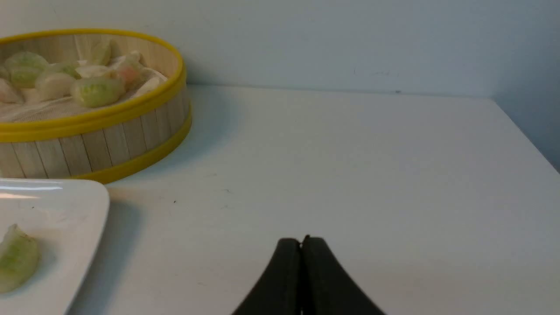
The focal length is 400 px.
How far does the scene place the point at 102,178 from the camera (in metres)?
0.382

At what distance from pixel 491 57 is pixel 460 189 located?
254mm

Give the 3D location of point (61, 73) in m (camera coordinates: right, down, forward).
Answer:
(-0.265, -0.107, 0.465)

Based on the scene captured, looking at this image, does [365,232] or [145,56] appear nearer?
[365,232]

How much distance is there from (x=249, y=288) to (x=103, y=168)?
19.2 cm

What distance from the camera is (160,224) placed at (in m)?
0.343

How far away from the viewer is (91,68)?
485 millimetres

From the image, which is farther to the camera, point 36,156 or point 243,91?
point 243,91

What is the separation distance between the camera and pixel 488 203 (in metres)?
0.392

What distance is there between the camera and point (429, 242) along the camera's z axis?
1.127 ft

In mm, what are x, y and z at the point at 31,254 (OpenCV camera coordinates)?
(-186, 65, 288)

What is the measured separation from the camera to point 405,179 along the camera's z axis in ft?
1.371

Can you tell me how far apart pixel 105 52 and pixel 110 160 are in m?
0.231

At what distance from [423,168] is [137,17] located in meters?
0.418

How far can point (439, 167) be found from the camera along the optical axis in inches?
17.34

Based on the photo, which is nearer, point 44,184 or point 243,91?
point 44,184

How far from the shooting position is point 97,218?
1.074ft
